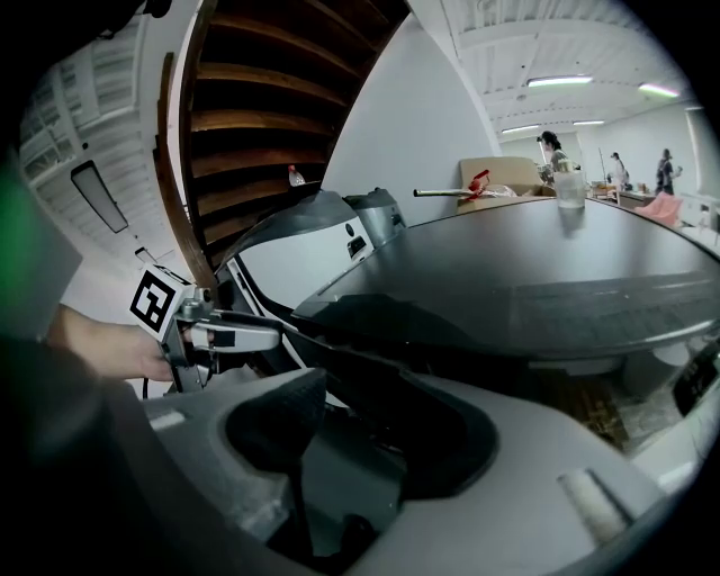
Operator: Which is at less depth: the surface at 210,333 or the surface at 379,222? Answer in a sentence.
Robot: The surface at 210,333 is in front.
Operator: how far away is the surface at 348,249 from the camera in this shot
No need to be exact. Tell me briefly.
Robot: Maybe 574 millimetres.
Operator: Could you figure out which of the surface at 491,181 and the surface at 273,302 is farther away? Answer in a sentence.
Robot: The surface at 491,181 is deeper.
Operator: Tell me how far it is between the surface at 304,208 and the surface at 379,222. No need to be exact. Tell me briefly.
Robot: Estimated: 676 millimetres.
